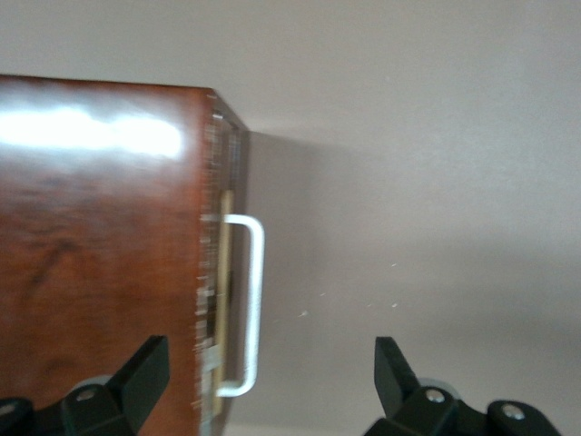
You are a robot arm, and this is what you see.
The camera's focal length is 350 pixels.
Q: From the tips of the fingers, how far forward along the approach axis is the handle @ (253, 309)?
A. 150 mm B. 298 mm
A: A
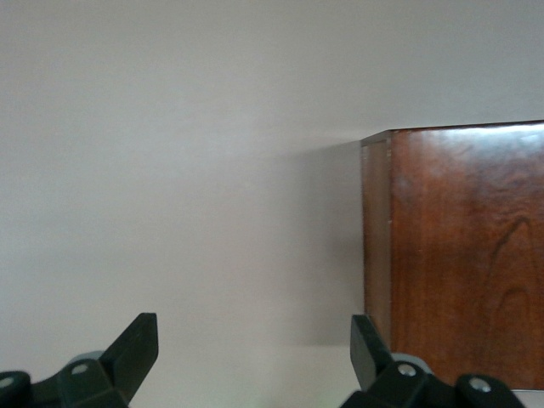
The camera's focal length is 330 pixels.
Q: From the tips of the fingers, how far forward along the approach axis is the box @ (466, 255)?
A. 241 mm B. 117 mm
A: A
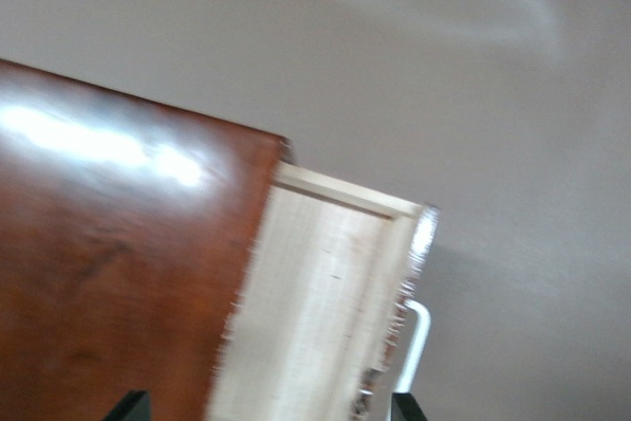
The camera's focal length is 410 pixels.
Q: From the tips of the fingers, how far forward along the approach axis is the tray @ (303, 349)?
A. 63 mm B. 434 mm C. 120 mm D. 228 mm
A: D
